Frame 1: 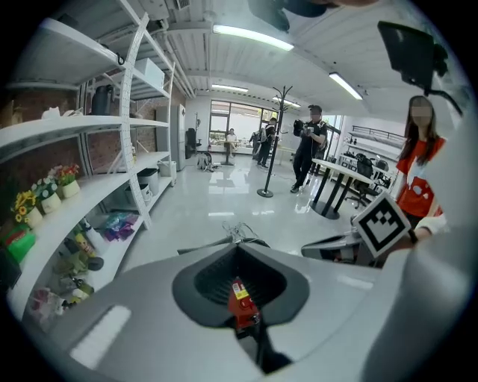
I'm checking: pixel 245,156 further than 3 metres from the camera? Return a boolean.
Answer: True
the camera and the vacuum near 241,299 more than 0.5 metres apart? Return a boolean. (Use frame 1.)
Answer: False
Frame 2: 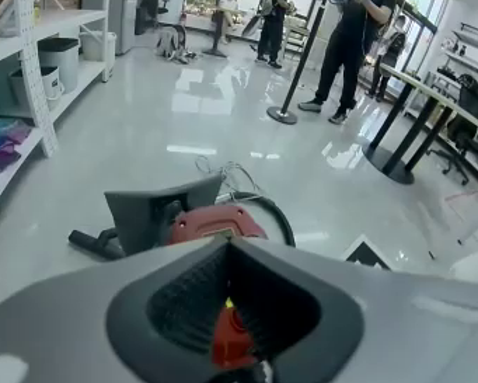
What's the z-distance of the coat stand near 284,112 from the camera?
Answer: The coat stand near 284,112 appears at a camera distance of 1.72 metres.
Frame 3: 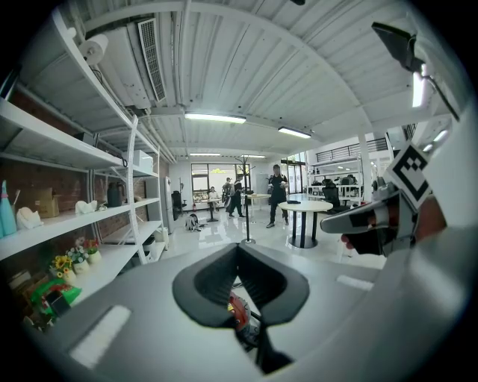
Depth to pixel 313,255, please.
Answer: Pixel 313,255 lies at roughly 1.39 metres from the camera.
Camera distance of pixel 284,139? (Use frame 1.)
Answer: Seen from the camera, pixel 284,139 lies at a depth of 4.39 metres.
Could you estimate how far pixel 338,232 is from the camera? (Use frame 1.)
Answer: In camera coordinates, pixel 338,232 has a depth of 1.13 metres.
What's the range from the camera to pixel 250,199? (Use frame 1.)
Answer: From where the picture was taken, pixel 250,199 is about 1.66 metres away.
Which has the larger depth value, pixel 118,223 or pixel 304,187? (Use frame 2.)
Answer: Of pixel 118,223 and pixel 304,187, the camera is farther from pixel 304,187.
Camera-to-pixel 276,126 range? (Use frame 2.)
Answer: The estimated depth of pixel 276,126 from the camera is 1.59 metres.
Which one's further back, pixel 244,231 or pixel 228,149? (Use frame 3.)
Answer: When pixel 244,231 and pixel 228,149 are compared by camera distance, the farther is pixel 228,149.
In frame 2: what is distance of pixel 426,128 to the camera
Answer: Relative to the camera, pixel 426,128 sits at a depth of 3.13 metres.
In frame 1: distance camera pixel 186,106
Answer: The range from the camera to pixel 186,106 is 3.89 metres.
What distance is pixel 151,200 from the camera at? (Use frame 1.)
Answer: The estimated depth of pixel 151,200 from the camera is 1.02 metres.
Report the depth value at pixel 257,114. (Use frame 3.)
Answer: Pixel 257,114 sits 2.35 metres from the camera.
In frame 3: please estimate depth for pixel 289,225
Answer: Pixel 289,225 appears at a camera distance of 2.84 metres.
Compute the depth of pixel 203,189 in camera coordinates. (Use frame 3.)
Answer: The camera sees pixel 203,189 at a depth of 4.95 metres.
